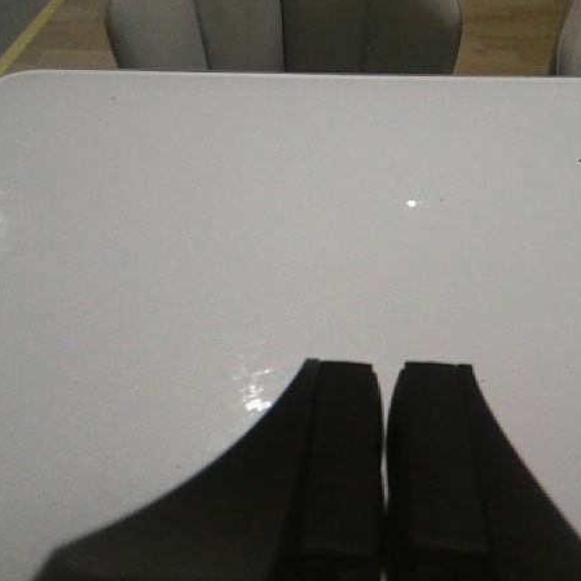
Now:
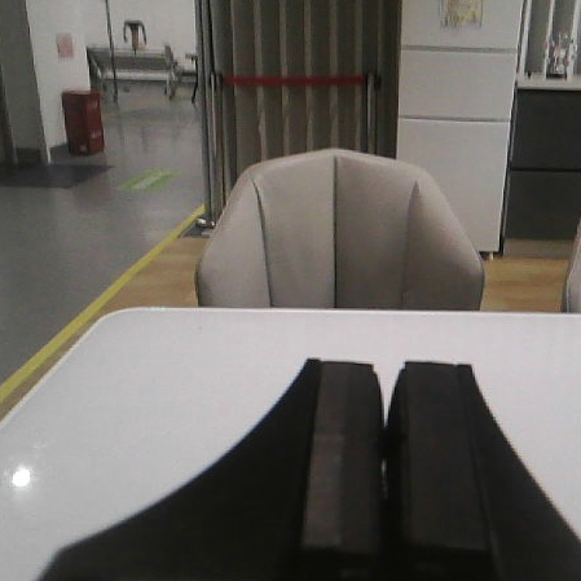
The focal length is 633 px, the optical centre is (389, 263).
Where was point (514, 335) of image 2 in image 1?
[495, 108]
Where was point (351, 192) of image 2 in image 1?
out of view
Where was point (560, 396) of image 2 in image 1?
[544, 187]
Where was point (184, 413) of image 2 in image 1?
[101, 215]
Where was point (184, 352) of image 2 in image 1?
[97, 133]
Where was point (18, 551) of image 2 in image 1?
out of view
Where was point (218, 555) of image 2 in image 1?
on the gripper
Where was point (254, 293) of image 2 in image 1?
[185, 45]
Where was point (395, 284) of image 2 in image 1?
[356, 33]
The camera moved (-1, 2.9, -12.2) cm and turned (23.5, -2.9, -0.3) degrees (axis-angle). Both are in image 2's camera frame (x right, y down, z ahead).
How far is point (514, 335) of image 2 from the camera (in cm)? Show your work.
Match in image 1: (495, 108)
Lens distortion: small
Corrected for the turn = (495, 108) rotated by (-23.5, 2.9, 0.3) degrees = (527, 372)
Parallax in y = 372 - 335 = 37 px
Pixels from centre = 372 - 263 = 109 px
Depth = (focal length * move down - pixels from centre * move ahead) / parallax = (633 * 2.9 - 109 * (-12.2)) / 37 = (1835.7 - (-1329.8)) / 37 = 3165.5 / 37 = 85.6 cm
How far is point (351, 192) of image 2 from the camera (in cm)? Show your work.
Match in image 1: out of view, so can't triangulate
Depth ≈ 118.5 cm
